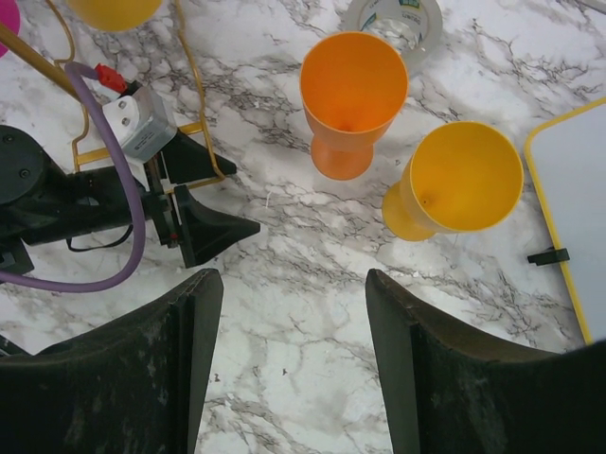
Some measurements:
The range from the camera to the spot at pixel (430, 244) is 0.43 m.
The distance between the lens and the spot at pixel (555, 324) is 0.42 m.
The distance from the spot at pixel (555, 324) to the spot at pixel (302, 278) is 0.29 m.
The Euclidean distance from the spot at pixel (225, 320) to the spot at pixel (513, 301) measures 0.33 m.
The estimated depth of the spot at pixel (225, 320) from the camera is 0.43 m.
